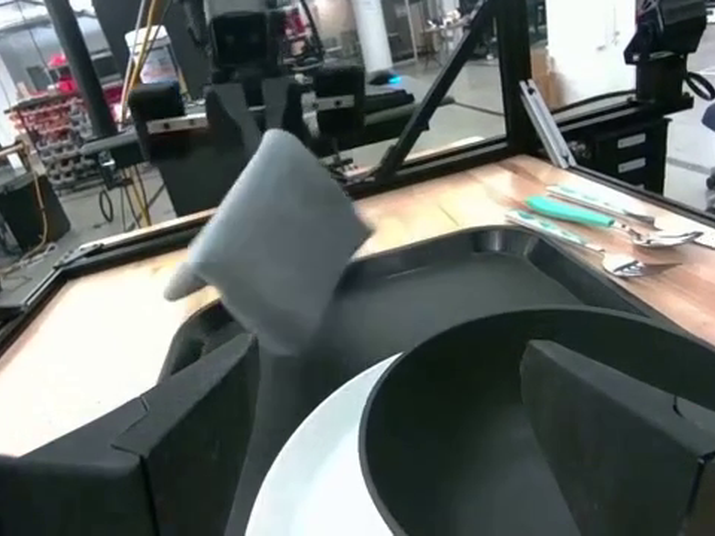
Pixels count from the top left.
> Looking at this photo, what's the depth of the spot at 669,39 in millimeters? No need to be exact. Format: JSON
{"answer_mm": 682}
> Is the spot at 33,79 further back in the scene than the spot at 541,311? Format: JSON
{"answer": true}
> What is the Euclidean distance between the spot at 419,301 and the spot at 669,39 in millimeters? No need to be exact. Format: JSON
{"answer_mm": 573}
> Tell me the distance from the viewpoint to the spot at 458,54. [millimeters] No need to be exact. Format: JSON
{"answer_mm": 690}
